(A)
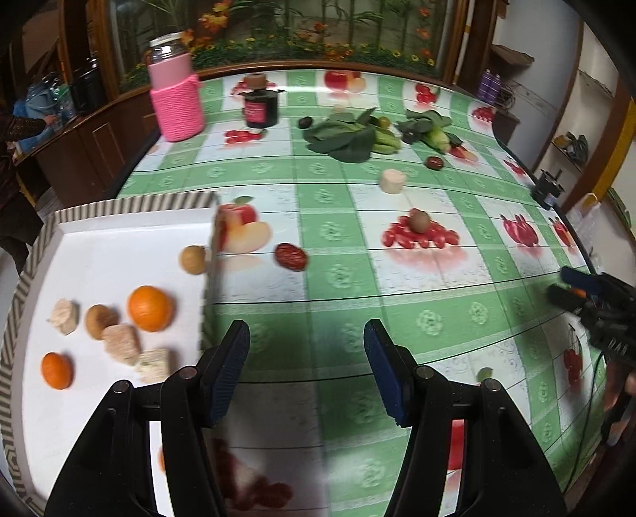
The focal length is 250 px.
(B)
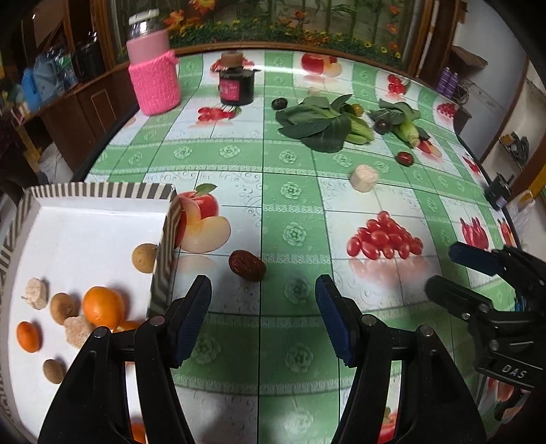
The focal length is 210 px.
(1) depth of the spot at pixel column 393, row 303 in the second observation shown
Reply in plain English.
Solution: 0.146 m.
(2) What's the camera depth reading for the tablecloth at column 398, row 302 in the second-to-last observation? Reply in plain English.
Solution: That's 0.185 m.
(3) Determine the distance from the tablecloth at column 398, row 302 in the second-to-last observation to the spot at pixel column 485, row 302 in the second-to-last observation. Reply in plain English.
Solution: roughly 0.097 m
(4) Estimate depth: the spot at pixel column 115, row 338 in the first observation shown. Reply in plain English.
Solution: 0.128 m, roughly.
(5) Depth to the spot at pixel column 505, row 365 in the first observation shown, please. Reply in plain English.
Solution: It's 0.148 m away.
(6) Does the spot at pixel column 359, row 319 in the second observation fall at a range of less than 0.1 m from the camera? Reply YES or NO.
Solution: YES.
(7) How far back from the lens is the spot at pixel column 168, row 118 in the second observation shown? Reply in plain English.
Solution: Roughly 0.280 m from the viewpoint.
